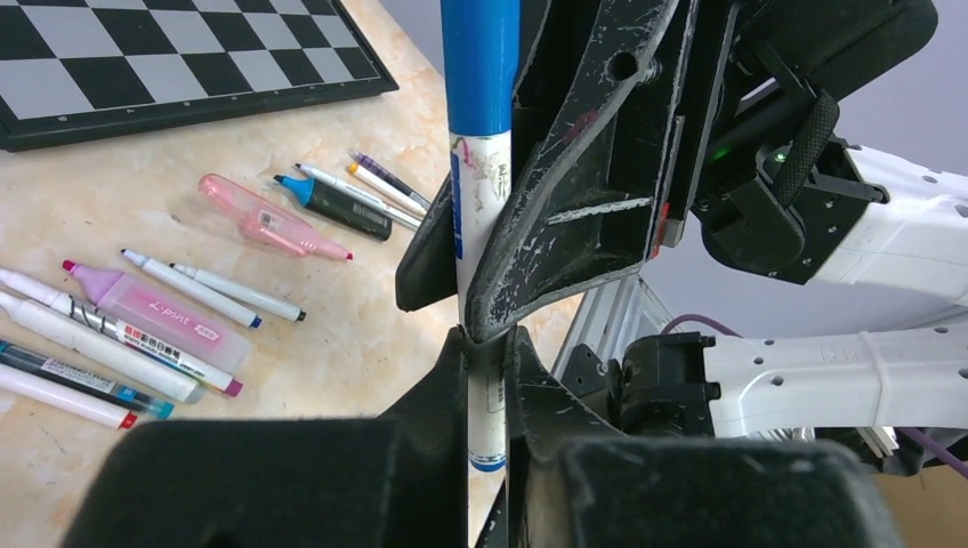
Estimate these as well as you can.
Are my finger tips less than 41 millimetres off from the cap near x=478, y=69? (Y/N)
N
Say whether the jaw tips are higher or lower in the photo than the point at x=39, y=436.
higher
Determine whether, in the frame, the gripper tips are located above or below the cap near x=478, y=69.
below
